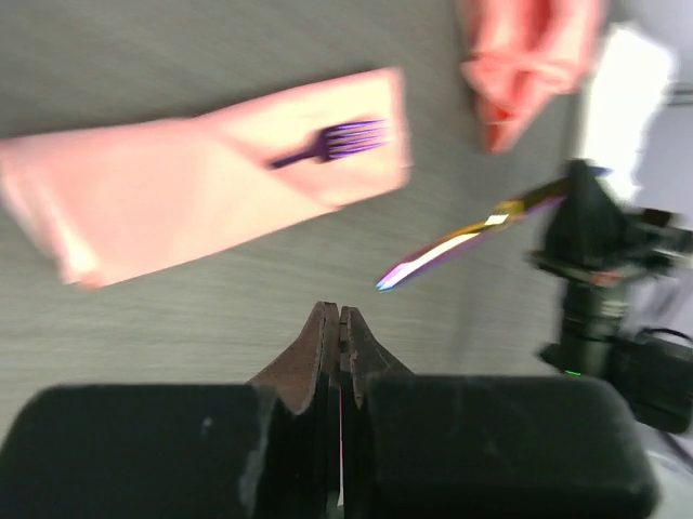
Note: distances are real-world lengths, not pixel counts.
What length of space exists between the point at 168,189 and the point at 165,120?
0.039m

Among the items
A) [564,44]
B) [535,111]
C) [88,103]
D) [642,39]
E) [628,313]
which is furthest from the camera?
[642,39]

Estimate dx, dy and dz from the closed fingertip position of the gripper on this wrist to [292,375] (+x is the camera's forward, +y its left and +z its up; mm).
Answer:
(-64, 8, -5)

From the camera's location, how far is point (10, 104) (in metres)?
0.195

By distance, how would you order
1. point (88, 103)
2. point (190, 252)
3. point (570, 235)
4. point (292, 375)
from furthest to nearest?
point (570, 235) → point (190, 252) → point (88, 103) → point (292, 375)

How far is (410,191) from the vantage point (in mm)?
394

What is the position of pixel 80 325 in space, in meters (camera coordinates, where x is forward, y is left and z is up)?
(0.235, 0.149, -0.036)

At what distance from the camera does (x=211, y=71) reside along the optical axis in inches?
9.88

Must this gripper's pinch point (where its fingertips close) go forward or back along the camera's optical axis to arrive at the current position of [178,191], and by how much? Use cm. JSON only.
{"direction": "forward", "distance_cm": 9.8}

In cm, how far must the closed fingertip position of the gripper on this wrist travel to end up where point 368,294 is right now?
23.8

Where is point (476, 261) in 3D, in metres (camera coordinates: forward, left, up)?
(0.498, -0.152, 0.001)

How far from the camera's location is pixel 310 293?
34.0cm

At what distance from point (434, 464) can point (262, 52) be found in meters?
0.287

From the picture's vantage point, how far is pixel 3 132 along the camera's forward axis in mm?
195

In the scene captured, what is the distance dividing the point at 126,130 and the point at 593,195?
321 mm

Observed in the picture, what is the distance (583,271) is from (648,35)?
56.6 centimetres

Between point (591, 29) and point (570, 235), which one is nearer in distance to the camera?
point (570, 235)

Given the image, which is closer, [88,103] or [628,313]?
[88,103]

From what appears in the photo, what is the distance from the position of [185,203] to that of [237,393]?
0.240 m

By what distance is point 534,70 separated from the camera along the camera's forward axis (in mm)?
416

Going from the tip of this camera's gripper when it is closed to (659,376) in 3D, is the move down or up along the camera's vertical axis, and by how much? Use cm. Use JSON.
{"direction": "down", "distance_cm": 7.5}

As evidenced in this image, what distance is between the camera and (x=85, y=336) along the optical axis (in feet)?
0.779

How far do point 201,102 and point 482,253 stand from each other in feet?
1.185

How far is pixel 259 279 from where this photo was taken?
0.305 m

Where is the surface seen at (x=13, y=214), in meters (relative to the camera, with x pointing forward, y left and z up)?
(0.205, 0.163, 0.023)

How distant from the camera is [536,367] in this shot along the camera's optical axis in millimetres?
696

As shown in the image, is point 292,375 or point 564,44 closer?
point 292,375
